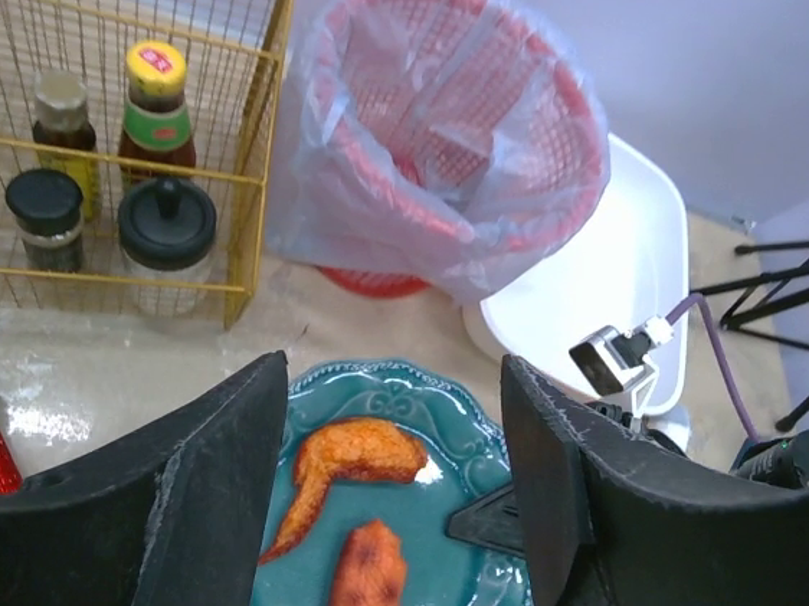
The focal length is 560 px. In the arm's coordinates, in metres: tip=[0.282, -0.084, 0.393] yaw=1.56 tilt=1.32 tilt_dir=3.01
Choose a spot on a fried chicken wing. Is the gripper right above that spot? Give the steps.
Fried chicken wing: at (372, 570)
Going straight down, the gripper lands at: (214, 487)
Offset right in the image ≈ 0.062 m
Offset up in the image ≈ -0.055 m
Image right, in the arm's axes = (cos(yaw), sin(yaw)) = (cos(1.56), sin(1.56)) = (0.011, 1.000)
Image up, in the arm's axes = (-sin(yaw), cos(yaw)) = (-1.000, 0.011)
Move = offset right * image right + offset up * image up = 0.062 * (0.011, 1.000) + (-0.055) * (-1.000, 0.011) = (0.056, 0.061) m
Target = tip + move = (0.282, -0.084) + (0.056, 0.061) = (0.338, -0.023) m
Distance to move = sqrt(0.056^2 + 0.061^2) = 0.083 m
Lined up (within 0.02 m)? 0.083 >= 0.02, so no
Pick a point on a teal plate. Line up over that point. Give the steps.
Teal plate: at (454, 577)
Going straight down, the gripper lands at: (214, 487)
Offset right in the image ≈ 0.123 m
Offset up in the image ≈ -0.062 m
Image right, in the arm's axes = (cos(yaw), sin(yaw)) = (cos(1.56), sin(1.56)) = (0.011, 1.000)
Image up, in the arm's axes = (-sin(yaw), cos(yaw)) = (-1.000, 0.011)
Move = offset right * image right + offset up * image up = 0.123 * (0.011, 1.000) + (-0.062) * (-1.000, 0.011) = (0.063, 0.122) m
Target = tip + move = (0.282, -0.084) + (0.063, 0.122) = (0.345, 0.038) m
Distance to move = sqrt(0.063^2 + 0.122^2) = 0.137 m
Already lined up (within 0.02 m)? 0.137 >= 0.02, so no
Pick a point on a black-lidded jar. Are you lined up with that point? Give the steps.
Black-lidded jar: at (42, 196)
Going straight down, the gripper lands at: (214, 487)
Offset right in the image ≈ -0.147 m
Offset up in the image ≈ 0.158 m
Image right, in the arm's axes = (cos(yaw), sin(yaw)) = (cos(1.56), sin(1.56)) = (0.011, 1.000)
Image up, in the arm's axes = (-sin(yaw), cos(yaw)) = (-1.000, 0.011)
Move = offset right * image right + offset up * image up = -0.147 * (0.011, 1.000) + 0.158 * (-1.000, 0.011) = (-0.160, -0.145) m
Target = tip + move = (0.282, -0.084) + (-0.160, -0.145) = (0.122, -0.229) m
Distance to move = sqrt((-0.160)^2 + (-0.145)^2) = 0.216 m
Lined up (within 0.02 m)? 0.216 >= 0.02, so no
